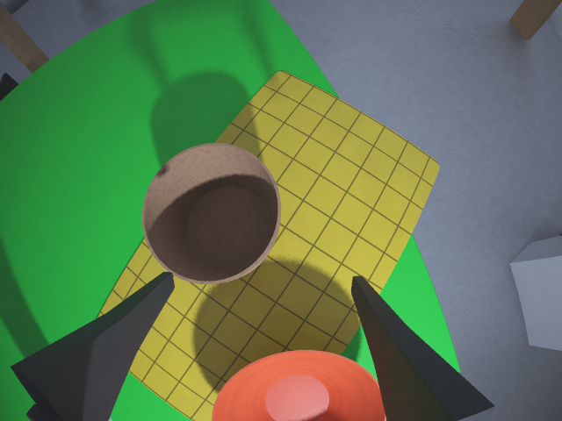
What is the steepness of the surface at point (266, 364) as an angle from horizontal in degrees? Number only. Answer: 57
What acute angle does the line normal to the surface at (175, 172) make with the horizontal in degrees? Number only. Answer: 2
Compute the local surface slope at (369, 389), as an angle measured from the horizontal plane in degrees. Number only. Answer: 58
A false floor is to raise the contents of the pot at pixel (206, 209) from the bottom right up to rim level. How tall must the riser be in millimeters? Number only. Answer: 84
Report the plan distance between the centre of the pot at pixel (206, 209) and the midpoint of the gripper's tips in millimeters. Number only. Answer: 68
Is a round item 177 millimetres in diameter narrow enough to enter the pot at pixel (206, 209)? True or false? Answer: false
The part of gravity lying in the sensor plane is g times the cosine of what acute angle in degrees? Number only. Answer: 76
